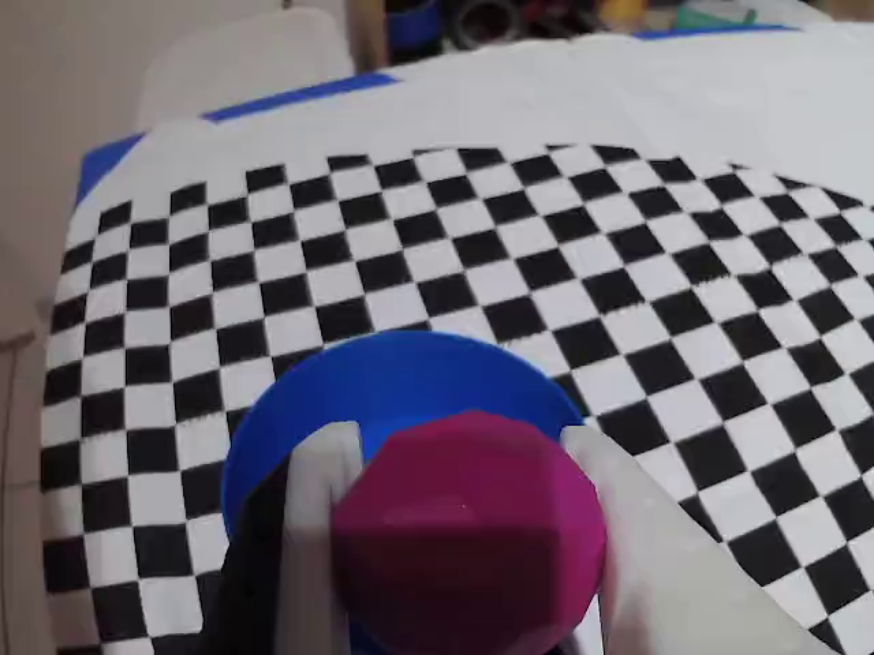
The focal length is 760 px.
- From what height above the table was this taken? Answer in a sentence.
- The camera is at 0.21 m.
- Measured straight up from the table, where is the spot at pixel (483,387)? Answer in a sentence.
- Its height is 0.02 m.
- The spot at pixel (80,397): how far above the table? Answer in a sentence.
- It's 0.00 m up.
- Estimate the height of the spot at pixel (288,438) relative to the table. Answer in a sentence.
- It's 0.02 m up.
